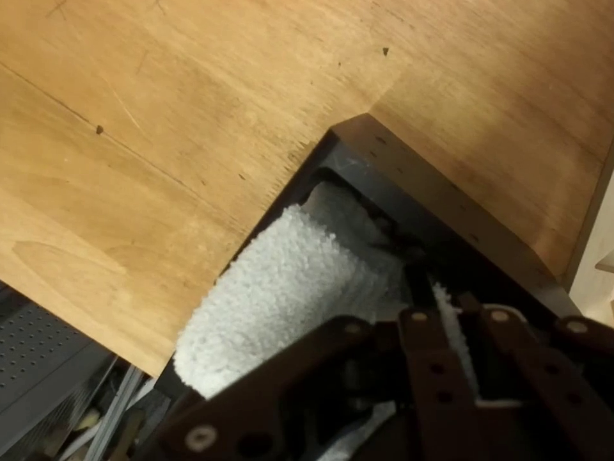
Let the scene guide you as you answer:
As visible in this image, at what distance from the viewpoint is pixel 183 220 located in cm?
33.0

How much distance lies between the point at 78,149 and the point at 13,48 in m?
0.073

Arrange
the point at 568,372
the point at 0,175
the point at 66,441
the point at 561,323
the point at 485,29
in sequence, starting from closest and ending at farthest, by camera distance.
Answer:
1. the point at 568,372
2. the point at 561,323
3. the point at 485,29
4. the point at 0,175
5. the point at 66,441

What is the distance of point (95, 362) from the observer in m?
1.111

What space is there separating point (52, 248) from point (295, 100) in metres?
0.213

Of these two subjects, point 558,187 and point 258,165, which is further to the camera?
point 258,165

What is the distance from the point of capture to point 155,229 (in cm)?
33.7

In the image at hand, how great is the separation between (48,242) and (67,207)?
34mm

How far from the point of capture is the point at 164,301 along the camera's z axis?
35.2cm

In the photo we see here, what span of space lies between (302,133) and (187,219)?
101 mm

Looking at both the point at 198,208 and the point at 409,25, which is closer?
the point at 409,25

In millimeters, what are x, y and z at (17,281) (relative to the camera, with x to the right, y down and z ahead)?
(-218, 39, 375)

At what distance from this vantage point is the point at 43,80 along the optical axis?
0.324 m

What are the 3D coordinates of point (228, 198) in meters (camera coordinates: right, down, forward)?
(-0.052, -0.022, 0.318)

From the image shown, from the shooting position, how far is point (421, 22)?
26.2 centimetres

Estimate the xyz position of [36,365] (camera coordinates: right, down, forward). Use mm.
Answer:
(-549, 276, 1007)

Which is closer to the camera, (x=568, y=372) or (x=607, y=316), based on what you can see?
(x=568, y=372)

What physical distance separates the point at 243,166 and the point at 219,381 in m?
0.187

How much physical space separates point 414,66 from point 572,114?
0.308 feet

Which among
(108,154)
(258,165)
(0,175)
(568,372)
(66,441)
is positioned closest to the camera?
(568,372)

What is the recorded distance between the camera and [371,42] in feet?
0.889

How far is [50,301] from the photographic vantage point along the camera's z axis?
37.4 cm

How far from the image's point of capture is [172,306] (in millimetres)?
351
